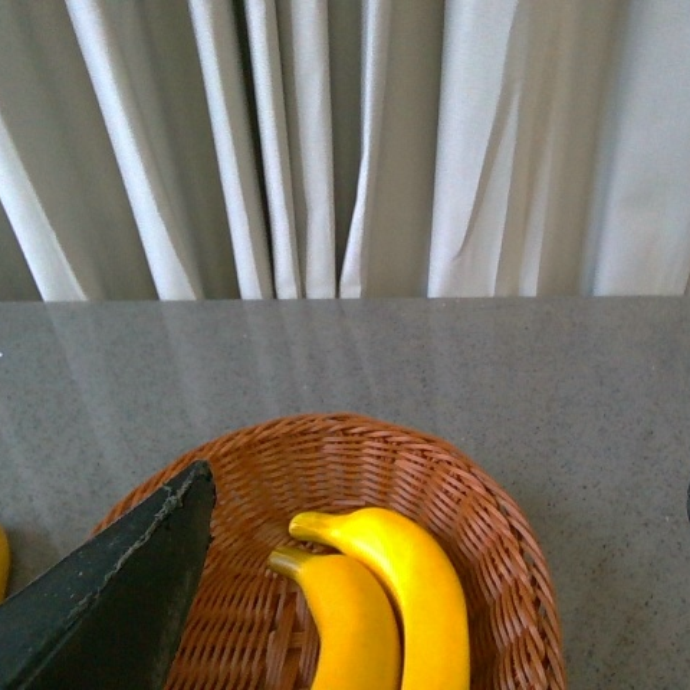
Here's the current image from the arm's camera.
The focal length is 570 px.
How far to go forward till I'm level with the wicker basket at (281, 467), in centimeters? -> 20.5cm.
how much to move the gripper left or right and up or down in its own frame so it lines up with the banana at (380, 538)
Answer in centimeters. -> 2.2cm to the left, then 17.8cm down.
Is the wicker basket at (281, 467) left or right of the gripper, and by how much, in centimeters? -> 8.8cm to the left.
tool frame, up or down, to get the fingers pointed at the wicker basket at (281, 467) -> Down.
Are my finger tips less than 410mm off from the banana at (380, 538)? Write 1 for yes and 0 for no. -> 1
